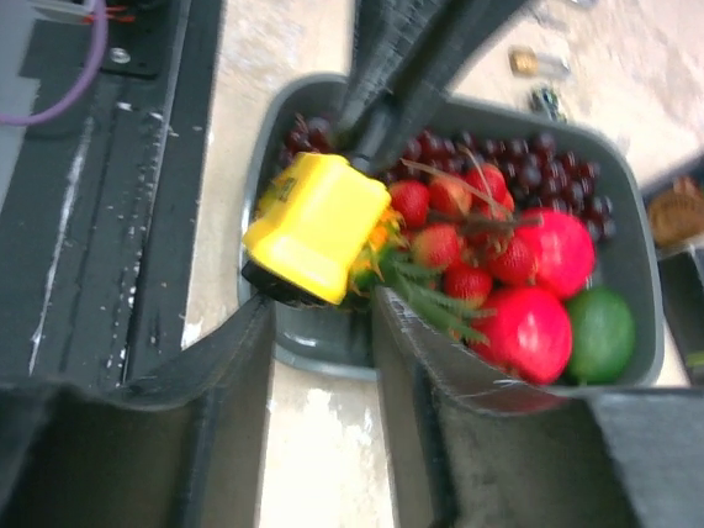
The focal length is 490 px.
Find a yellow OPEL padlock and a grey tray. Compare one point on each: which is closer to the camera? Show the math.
Yellow OPEL padlock: at (318, 212), depth ≈ 12.7 cm
Grey tray: at (327, 342), depth ≈ 39.9 cm
Comparison: 12.7 < 39.9
Closer: yellow OPEL padlock
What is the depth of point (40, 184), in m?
0.394
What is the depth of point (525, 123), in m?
0.451
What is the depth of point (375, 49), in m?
0.134
